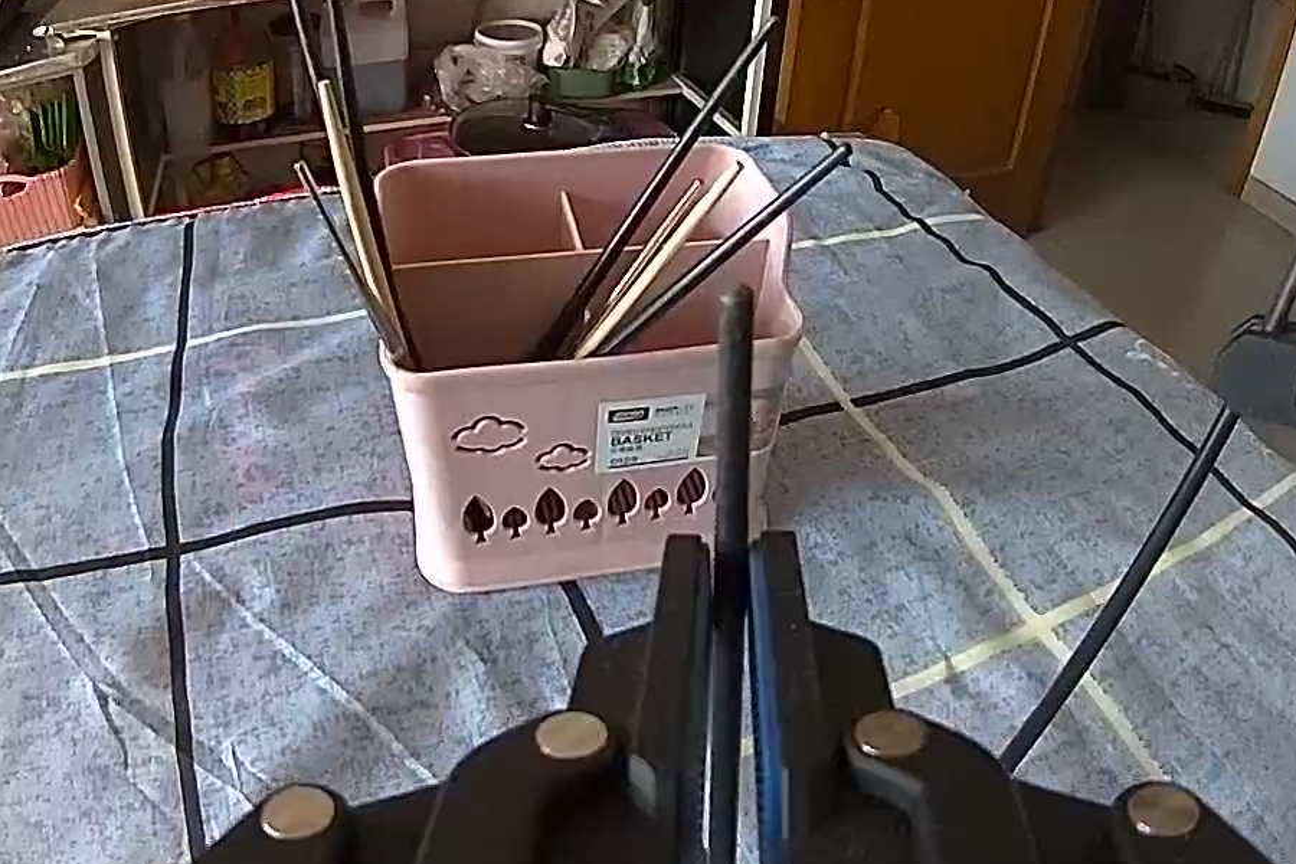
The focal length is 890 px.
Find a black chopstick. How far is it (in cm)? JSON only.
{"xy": [619, 241], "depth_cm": 30.9}
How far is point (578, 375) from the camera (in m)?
0.285
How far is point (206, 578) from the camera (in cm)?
30.5
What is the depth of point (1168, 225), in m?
2.366
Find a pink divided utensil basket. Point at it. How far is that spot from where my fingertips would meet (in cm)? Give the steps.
Where the fingertips would meet: at (721, 562), depth ≈ 13.1 cm
Pink divided utensil basket: at (547, 468), depth ≈ 30.8 cm
Forward = object depth - fingertip depth = 30.8 - 13.1 = 17.7 cm
Right of the fingertips ≈ -6.2 cm
Down from the fingertips ≈ 1.4 cm
Distance = √(forward² + right² + down²) = √(17.7² + (-6.2)² + 1.4²) = 18.8 cm
